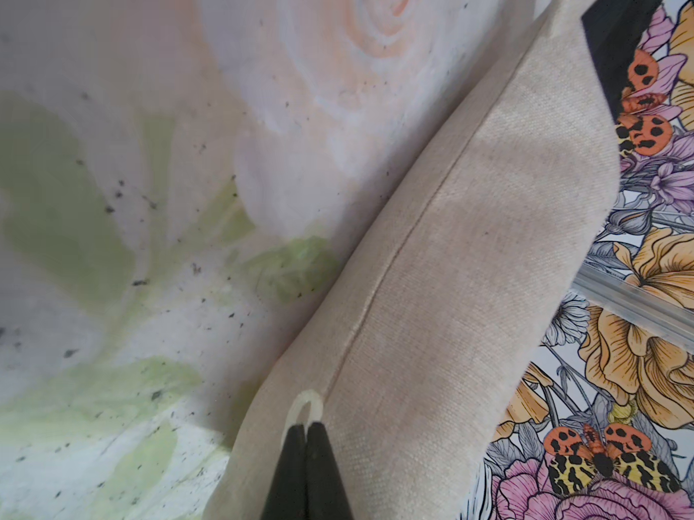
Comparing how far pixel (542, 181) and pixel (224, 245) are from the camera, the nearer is pixel (224, 245).
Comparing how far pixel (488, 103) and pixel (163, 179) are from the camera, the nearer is pixel (163, 179).
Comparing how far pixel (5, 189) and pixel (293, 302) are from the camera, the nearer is pixel (5, 189).
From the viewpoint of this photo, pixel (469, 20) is 14.1 cm away.
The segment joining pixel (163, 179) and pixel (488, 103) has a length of 13.0 cm.
